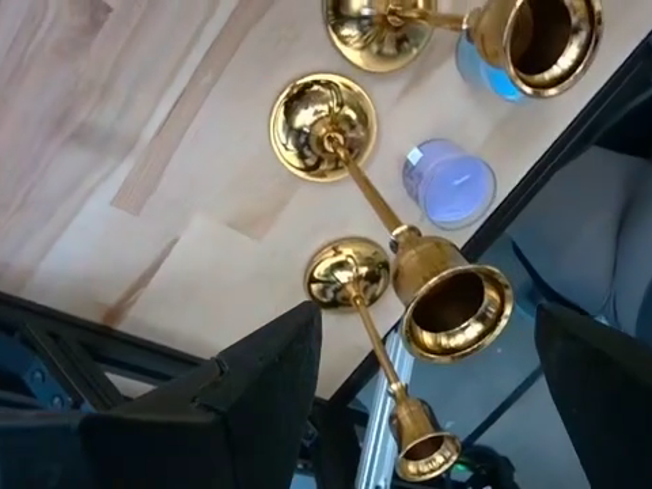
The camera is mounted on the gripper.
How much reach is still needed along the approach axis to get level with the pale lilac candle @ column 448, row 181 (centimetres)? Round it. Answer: 18 centimetres.
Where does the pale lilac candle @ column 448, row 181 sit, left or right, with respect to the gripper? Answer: Right.
